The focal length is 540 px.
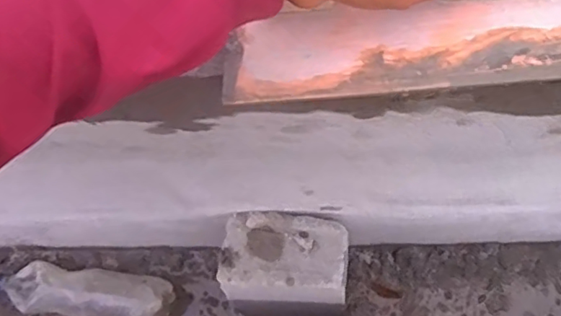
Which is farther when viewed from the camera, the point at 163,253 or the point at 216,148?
the point at 163,253

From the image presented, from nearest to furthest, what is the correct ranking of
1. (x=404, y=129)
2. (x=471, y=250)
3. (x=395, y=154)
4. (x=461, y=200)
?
(x=404, y=129) < (x=395, y=154) < (x=461, y=200) < (x=471, y=250)

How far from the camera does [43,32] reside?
29.9 cm

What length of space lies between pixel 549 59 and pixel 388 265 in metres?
0.717

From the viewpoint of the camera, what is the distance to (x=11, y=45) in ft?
0.976

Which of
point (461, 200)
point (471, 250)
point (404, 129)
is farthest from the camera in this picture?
point (471, 250)

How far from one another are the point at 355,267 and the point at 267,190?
387mm

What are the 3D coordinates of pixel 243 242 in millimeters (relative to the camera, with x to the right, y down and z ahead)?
(-49, 121, 830)

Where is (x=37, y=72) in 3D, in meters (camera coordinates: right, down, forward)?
(-0.126, -0.047, 0.310)

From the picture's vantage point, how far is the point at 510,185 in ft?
2.214

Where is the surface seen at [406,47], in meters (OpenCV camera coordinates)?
(0.094, -0.082, 0.390)

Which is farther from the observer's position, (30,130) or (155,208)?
(155,208)

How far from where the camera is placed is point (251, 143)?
54.7cm

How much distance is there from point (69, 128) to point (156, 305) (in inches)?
21.58

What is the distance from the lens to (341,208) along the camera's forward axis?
2.604ft

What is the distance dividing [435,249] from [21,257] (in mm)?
747

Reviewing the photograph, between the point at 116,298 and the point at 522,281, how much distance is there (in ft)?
2.378

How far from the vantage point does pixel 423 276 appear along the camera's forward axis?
3.310 ft

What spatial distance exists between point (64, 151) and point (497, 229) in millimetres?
669

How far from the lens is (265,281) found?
2.591 feet

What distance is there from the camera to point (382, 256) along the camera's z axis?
103.3cm

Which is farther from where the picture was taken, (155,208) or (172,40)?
(155,208)

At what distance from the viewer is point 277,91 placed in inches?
15.59
